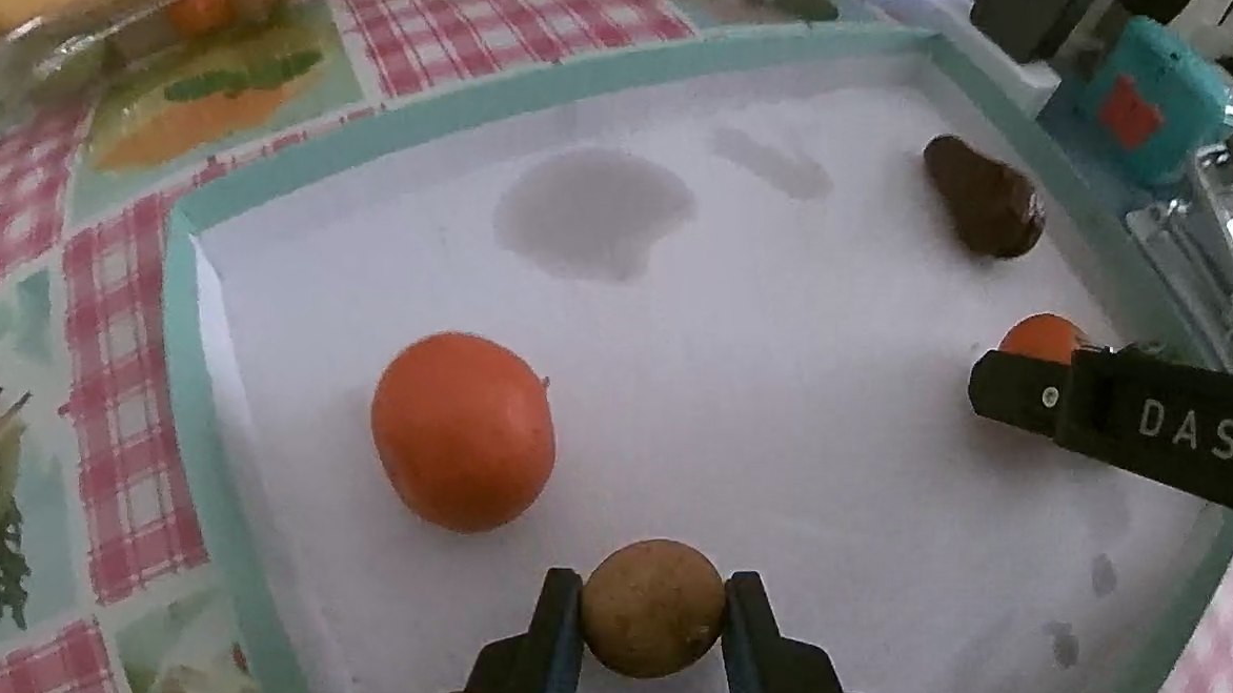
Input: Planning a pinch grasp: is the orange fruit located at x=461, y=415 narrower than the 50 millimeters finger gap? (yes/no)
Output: Yes
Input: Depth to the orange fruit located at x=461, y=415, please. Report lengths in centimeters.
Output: Close to 11.1 centimeters.
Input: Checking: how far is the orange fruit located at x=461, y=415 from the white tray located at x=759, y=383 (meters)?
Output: That's roughly 0.083 meters.
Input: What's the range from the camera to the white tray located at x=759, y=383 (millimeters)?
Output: The camera is 166 millimeters from the white tray located at x=759, y=383.
